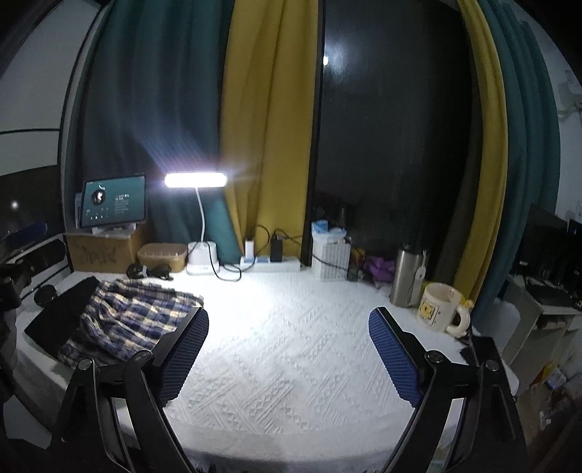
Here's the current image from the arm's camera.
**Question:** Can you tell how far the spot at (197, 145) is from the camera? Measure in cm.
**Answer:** about 51.8 cm

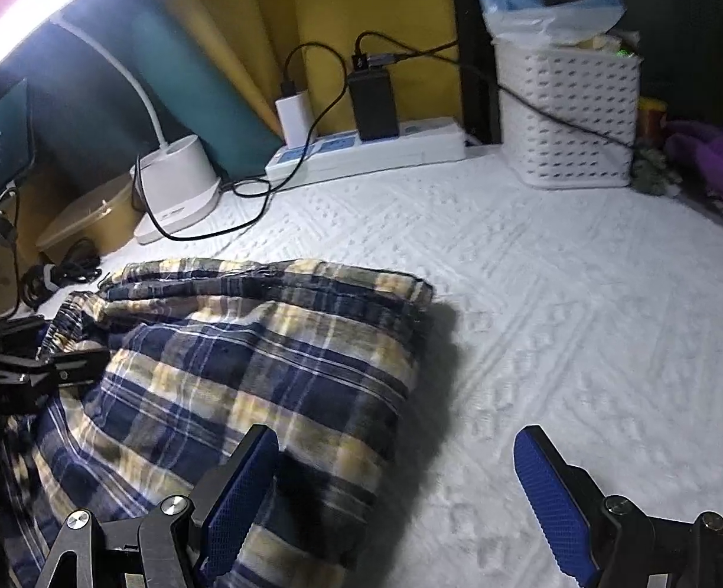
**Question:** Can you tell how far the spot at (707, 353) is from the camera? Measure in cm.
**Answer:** about 11.8 cm

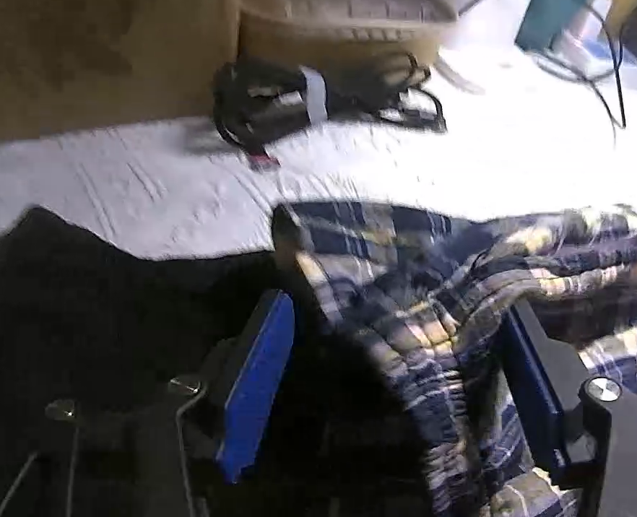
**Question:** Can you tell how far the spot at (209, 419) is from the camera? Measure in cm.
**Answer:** about 7.9 cm

